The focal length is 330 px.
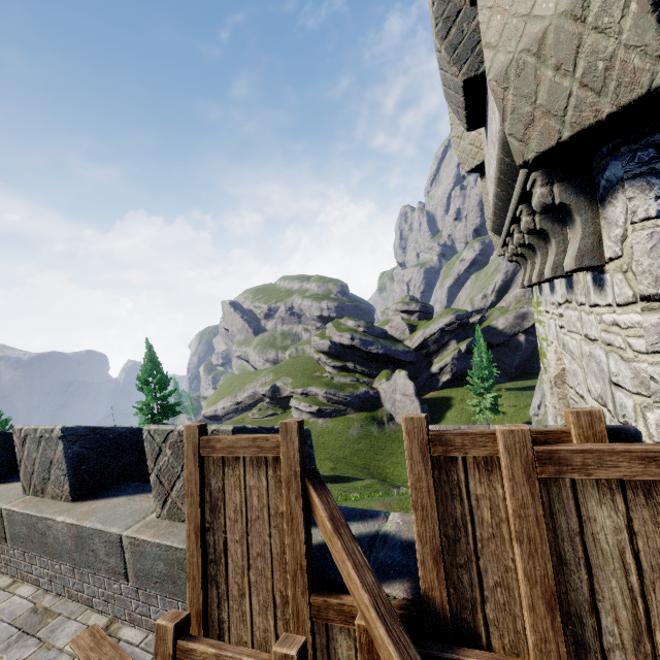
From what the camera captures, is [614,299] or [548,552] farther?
[614,299]

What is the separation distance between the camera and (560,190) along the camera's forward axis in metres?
2.57

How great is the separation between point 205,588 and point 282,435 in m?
1.43

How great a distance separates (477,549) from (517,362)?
215 feet

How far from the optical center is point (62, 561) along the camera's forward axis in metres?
4.06

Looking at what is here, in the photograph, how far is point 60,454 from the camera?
447cm

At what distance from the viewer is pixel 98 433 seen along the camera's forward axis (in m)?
4.82

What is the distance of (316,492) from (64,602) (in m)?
4.20

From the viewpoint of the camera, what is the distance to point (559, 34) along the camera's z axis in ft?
6.25

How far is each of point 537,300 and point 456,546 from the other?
16.7 ft

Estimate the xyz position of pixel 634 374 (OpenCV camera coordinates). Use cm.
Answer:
(212, 31, 229)

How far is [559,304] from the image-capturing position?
420cm

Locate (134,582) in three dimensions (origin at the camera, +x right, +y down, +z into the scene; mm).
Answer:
(-2058, 2655, 3475)

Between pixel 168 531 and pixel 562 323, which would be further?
pixel 562 323

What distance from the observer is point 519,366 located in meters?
60.0

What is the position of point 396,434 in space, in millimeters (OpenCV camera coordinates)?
(9769, 15374, 48469)

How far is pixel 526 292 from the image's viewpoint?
6028 centimetres

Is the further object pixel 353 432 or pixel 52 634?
pixel 353 432

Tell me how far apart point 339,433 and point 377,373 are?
14948 millimetres

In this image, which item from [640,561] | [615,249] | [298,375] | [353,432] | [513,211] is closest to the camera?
[640,561]

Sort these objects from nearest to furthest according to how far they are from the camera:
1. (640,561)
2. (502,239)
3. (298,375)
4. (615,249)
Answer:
1. (640,561)
2. (615,249)
3. (502,239)
4. (298,375)

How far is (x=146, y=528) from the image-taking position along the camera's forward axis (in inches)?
139

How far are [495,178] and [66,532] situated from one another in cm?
663
